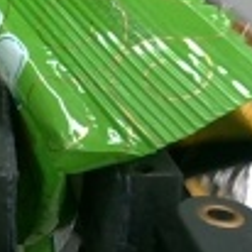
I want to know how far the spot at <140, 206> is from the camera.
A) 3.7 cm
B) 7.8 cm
B) 7.8 cm

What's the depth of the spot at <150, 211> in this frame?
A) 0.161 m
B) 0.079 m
B) 0.079 m

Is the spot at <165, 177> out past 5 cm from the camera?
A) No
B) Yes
B) Yes

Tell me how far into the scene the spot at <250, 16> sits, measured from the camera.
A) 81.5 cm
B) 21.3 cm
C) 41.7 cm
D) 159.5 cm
D) 159.5 cm

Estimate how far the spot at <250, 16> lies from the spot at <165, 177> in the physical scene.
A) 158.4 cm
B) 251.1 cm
A) 158.4 cm

